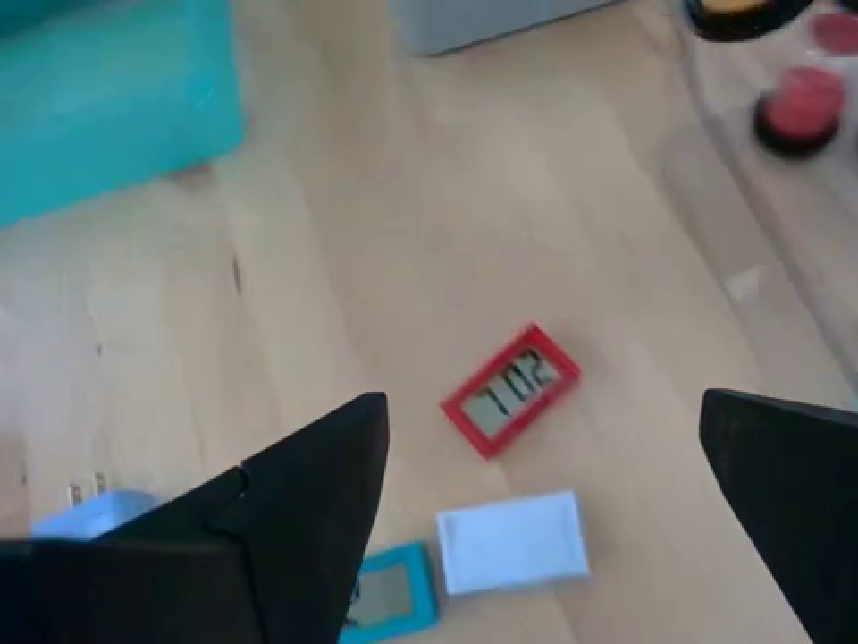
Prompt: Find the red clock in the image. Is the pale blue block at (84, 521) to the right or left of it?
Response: Left.

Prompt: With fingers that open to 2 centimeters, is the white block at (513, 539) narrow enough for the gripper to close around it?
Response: No.

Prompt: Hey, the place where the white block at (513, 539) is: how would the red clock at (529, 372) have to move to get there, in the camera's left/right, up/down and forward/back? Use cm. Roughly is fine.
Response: Left: 1 centimeter, down: 7 centimeters and back: 3 centimeters.

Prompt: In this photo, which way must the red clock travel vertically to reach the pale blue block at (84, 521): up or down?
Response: Down.

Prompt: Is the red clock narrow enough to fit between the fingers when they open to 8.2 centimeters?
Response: Yes.

